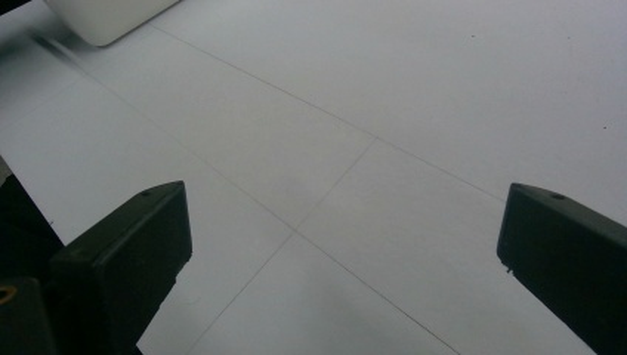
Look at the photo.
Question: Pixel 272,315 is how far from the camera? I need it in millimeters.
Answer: 182

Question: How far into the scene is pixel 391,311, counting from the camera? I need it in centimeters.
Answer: 17.4

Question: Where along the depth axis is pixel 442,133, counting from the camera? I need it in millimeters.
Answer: 232

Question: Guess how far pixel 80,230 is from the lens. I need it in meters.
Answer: 0.234

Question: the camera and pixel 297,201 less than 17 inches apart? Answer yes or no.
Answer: Yes

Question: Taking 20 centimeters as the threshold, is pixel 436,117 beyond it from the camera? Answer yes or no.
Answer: Yes

